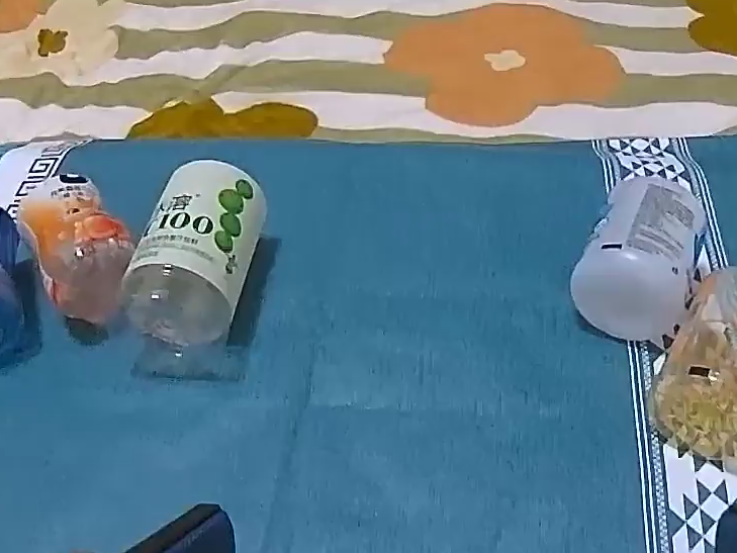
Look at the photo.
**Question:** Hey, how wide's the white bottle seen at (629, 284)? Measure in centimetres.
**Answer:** I'd estimate 5.4 centimetres.

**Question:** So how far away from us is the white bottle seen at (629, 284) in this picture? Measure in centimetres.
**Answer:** Close to 37.0 centimetres.

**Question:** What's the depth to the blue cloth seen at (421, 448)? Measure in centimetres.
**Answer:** The camera is 36.0 centimetres from the blue cloth seen at (421, 448).

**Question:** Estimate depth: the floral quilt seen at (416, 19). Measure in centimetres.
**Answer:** Estimated at 96.1 centimetres.

